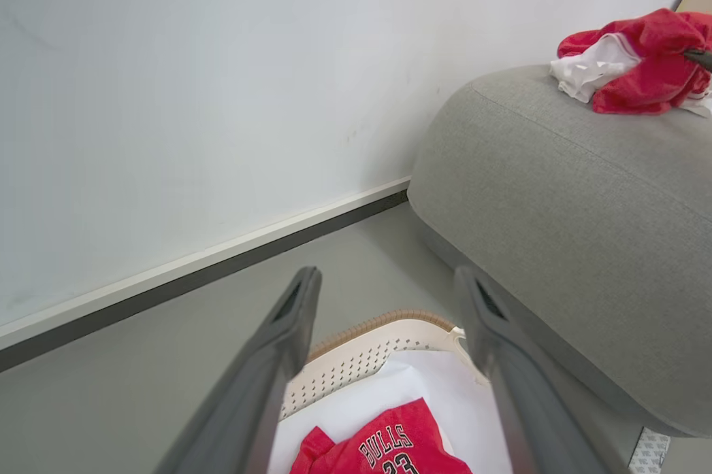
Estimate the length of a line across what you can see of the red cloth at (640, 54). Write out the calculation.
True size ≈ 11.8 cm
Edges: (631, 19), (656, 114)
Size in the image = sqrt((656 - 631)^2 + (114 - 19)^2) = 98 px
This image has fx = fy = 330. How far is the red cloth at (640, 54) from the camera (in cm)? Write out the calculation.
Depth = focal length * true size / size in the image = 330 * 11.8 / 98 = 39.7 cm
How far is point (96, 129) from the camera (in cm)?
32.5
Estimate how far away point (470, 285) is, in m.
0.095
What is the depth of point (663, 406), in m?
0.391
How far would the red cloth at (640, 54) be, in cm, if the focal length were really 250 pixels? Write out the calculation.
Depth = focal length * true size / size in the image = 250 * 11.8 / 98 = 30.1 cm
